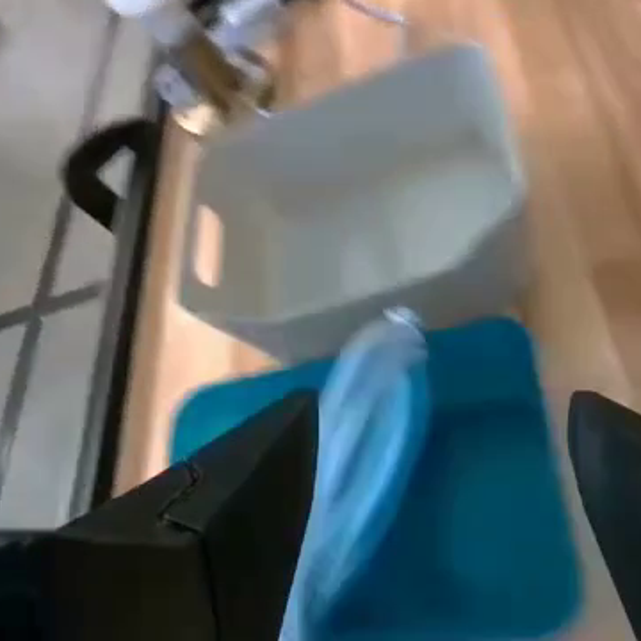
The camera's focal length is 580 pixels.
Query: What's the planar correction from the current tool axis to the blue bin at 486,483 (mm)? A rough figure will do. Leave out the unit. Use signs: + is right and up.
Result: (+32, -116)
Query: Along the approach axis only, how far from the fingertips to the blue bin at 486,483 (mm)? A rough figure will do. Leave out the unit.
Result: 146
